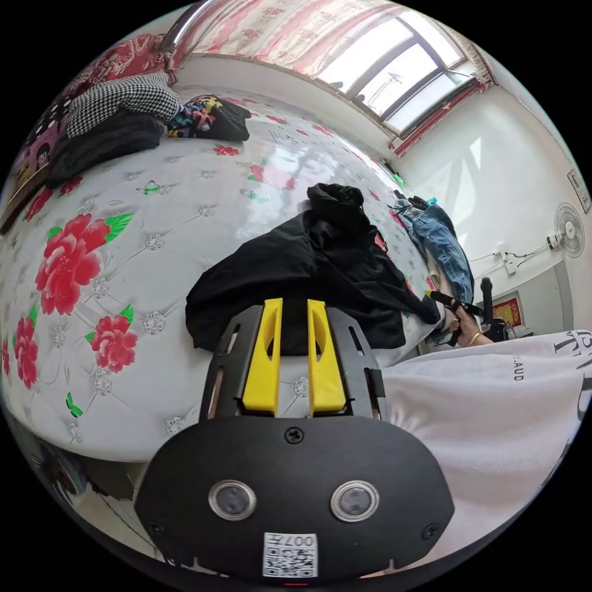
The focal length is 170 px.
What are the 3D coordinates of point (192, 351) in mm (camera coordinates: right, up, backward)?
(-152, -73, -216)

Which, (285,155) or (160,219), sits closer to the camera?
(160,219)

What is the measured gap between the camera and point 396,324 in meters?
0.424

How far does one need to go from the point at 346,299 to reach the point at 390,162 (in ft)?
9.290

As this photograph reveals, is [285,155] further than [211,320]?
Yes

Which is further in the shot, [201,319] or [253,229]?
[253,229]

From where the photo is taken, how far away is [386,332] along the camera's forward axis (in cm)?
39.8

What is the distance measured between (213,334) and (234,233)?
205 mm

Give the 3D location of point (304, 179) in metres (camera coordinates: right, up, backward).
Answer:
(0.026, 0.436, -0.535)

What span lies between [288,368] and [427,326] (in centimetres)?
64.1

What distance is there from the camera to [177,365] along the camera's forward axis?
0.649 ft

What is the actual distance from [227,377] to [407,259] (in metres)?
0.863

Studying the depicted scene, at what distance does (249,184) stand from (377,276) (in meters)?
0.442

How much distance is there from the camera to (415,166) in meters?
1.597

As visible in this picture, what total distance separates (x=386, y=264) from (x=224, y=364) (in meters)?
0.574

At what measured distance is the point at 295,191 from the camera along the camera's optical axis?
0.472 metres

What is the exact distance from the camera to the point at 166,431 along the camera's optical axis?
149 mm

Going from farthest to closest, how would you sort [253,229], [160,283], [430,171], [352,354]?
[430,171]
[253,229]
[160,283]
[352,354]

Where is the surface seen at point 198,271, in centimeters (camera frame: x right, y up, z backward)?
(-16.7, 5.0, -26.1)

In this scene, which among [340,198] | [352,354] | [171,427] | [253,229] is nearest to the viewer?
[352,354]

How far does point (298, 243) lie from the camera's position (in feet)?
1.027

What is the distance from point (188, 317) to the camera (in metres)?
0.214

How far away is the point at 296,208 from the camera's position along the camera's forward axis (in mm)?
440
